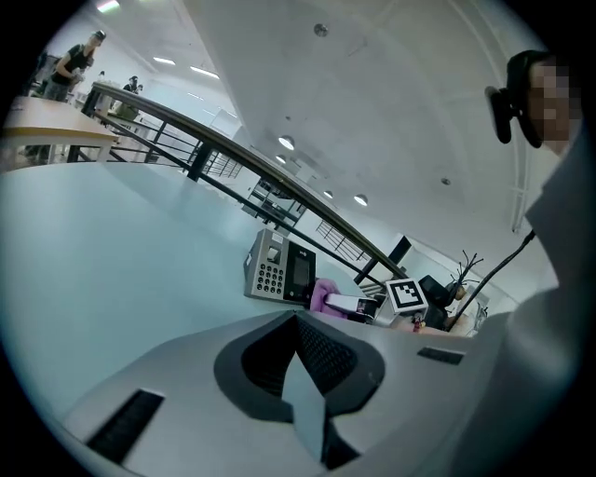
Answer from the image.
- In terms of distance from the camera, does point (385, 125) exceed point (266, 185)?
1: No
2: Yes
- 1
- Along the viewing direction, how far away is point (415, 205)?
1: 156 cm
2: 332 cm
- 2
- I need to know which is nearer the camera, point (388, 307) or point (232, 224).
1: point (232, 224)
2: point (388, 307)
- 2
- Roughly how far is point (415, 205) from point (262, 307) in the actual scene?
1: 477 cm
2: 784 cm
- 1
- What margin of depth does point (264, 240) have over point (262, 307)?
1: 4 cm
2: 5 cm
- 1
